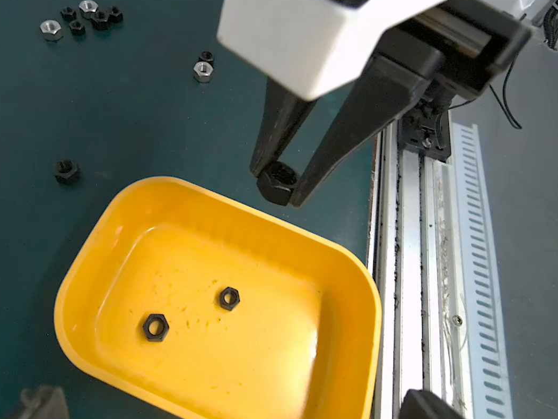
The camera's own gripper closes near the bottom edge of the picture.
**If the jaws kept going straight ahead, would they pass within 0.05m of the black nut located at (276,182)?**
yes

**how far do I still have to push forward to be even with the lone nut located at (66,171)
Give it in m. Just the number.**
0.290

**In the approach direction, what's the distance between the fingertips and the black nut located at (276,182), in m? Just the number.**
0.106

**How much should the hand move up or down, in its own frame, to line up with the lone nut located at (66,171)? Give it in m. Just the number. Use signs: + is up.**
-0.050

